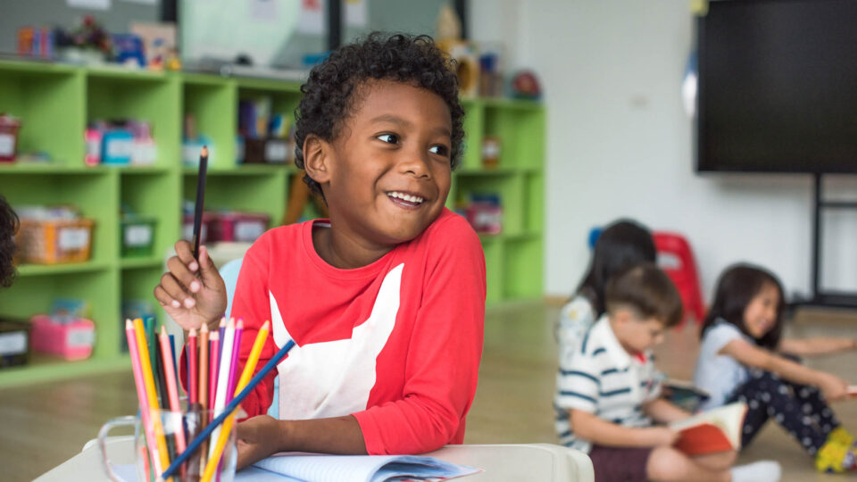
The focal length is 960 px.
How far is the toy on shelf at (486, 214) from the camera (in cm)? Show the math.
Edges: (483, 192), (483, 235)
Physical size across the line of sight ~ 23.9 cm
Size in the image = 235 - 192 = 43 px
Depth = focal length * physical size / size in the image = 960 * 23.9 / 43 = 533.6 cm
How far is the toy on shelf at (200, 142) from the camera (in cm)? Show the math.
Edges: (192, 113), (192, 168)
Physical size across the line of sight ~ 22.5 cm
Size in the image = 168 - 113 = 55 px
Depth = focal length * physical size / size in the image = 960 * 22.5 / 55 = 392.7 cm
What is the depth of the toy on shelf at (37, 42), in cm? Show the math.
Edges: (17, 41), (53, 41)
Physical size across the line of sight ~ 13.1 cm
Size in the image = 53 - 17 = 36 px
Depth = focal length * physical size / size in the image = 960 * 13.1 / 36 = 349.3 cm
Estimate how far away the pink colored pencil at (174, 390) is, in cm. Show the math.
Edges: (162, 326), (182, 452)
Physical size across the line of sight ~ 8.5 cm
Size in the image = sqrt((182 - 162)**2 + (452 - 326)**2) = 128 px
Depth = focal length * physical size / size in the image = 960 * 8.5 / 128 = 63.8 cm
